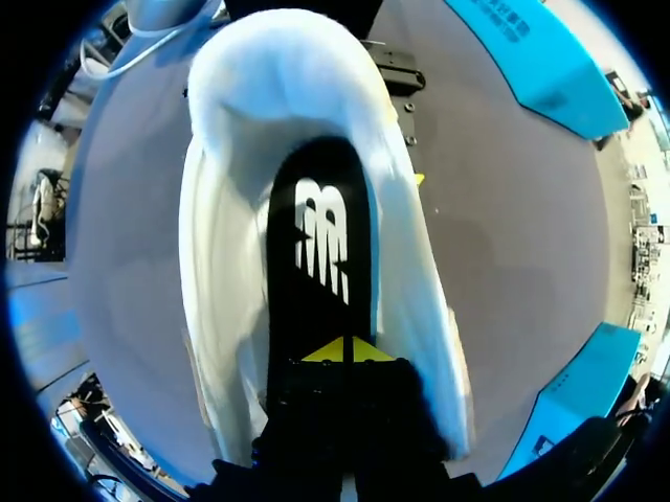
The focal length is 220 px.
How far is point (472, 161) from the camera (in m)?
0.155
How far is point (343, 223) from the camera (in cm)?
9.9
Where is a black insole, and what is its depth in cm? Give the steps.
Pixel: (317, 245)
Opposite edges: (268, 267), (370, 267)
Size in pixels = 370 - 268 = 102 px
True size ≈ 5.0 cm
Distance from the camera = focal length * true size / size in pixels = 220 * 5.0 / 102 = 10.8 cm
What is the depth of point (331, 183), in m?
0.098
